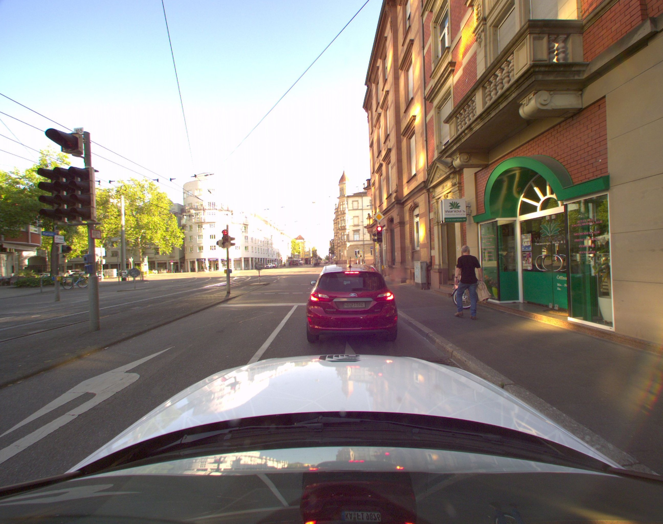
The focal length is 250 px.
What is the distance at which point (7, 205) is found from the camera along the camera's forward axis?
1962cm

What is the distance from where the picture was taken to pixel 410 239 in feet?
45.0

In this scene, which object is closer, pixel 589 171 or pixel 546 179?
pixel 589 171

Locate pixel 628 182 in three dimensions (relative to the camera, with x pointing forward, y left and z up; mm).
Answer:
(3674, -4327, 1140)

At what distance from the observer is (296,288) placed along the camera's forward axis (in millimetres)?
14456

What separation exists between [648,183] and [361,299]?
4.34m

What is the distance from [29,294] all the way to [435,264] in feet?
83.8

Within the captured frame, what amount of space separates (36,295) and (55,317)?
14.3 m

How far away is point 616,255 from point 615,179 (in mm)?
1149

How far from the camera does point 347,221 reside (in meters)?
62.9

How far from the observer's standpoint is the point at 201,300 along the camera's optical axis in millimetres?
9835

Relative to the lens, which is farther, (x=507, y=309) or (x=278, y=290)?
(x=278, y=290)

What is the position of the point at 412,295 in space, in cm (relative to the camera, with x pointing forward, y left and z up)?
(962, -296, -135)

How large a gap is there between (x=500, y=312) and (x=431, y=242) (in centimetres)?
515

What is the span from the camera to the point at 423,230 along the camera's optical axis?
11.6 meters

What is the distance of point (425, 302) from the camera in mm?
8074

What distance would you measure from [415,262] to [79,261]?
95012 mm

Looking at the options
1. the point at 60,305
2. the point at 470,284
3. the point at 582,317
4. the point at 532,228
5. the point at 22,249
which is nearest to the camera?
the point at 582,317

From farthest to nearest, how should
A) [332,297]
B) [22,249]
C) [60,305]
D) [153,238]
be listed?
[153,238]
[22,249]
[60,305]
[332,297]

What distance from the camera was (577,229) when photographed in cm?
458

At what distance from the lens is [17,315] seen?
791cm

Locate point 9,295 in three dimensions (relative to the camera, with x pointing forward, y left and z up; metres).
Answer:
(16.05, 21.15, -2.25)
